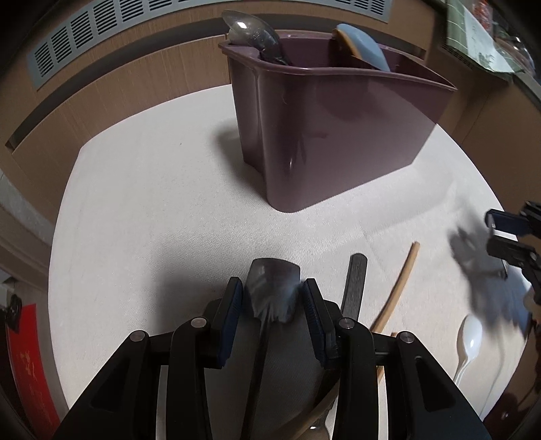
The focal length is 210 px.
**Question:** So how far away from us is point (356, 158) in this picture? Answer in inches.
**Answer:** about 4.9 inches

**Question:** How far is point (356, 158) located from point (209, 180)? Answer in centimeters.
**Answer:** about 11.6 centimeters

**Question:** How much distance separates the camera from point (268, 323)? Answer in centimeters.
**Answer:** about 11.1 centimeters

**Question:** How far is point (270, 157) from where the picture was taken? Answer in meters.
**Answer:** about 0.111 meters

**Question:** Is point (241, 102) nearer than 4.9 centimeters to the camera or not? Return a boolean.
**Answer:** false

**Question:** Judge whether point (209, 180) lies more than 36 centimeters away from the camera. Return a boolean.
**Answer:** false

